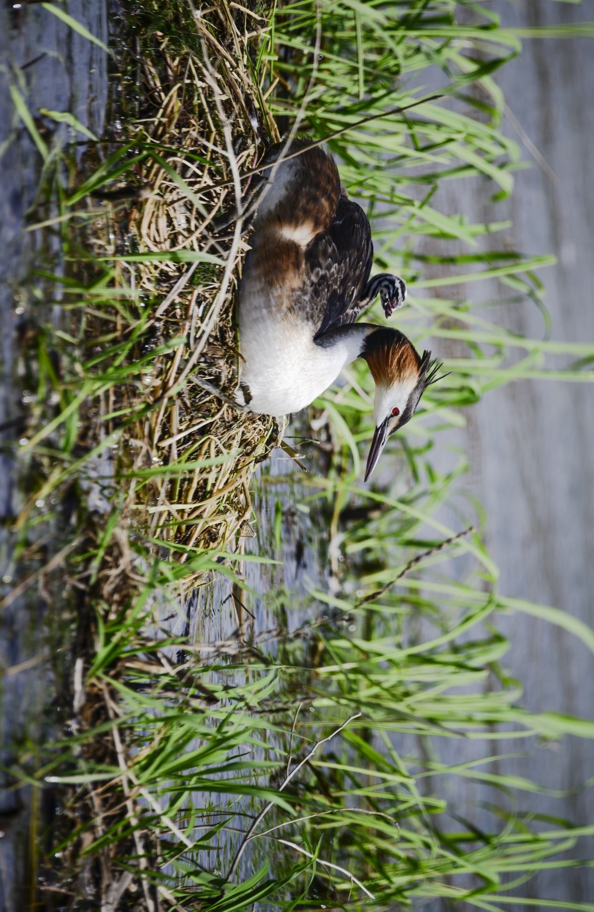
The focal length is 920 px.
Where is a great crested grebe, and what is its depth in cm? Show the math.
Position in the image: (319, 301)
Edges: (277, 145), (365, 479)
Apparent span = sqrt((365 - 277)**2 + (479 - 145)**2) = 345 px
Actual span ~ 31.0 cm
Depth = focal length * actual span / apparent span = 920 * 31.0 / 345 = 82.7 cm
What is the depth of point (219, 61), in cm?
75.0
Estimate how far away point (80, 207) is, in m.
0.683
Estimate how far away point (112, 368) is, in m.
0.701
